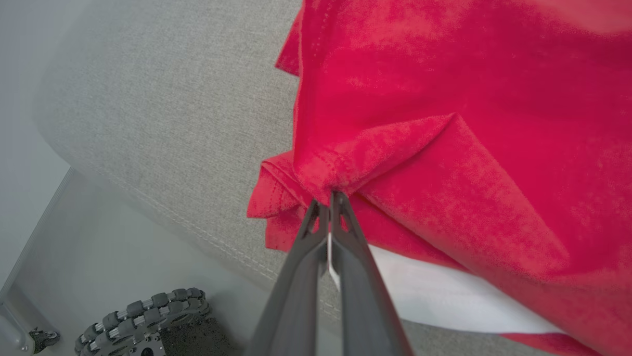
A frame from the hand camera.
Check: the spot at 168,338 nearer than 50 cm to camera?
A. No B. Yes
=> B
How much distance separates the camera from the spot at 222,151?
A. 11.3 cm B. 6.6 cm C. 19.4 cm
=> C
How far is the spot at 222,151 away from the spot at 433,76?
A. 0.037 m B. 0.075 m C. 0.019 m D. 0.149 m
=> D
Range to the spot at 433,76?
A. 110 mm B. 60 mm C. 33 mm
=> A
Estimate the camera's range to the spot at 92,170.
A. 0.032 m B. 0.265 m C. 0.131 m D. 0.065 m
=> B
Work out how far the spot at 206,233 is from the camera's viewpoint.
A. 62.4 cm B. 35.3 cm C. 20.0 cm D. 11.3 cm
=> C
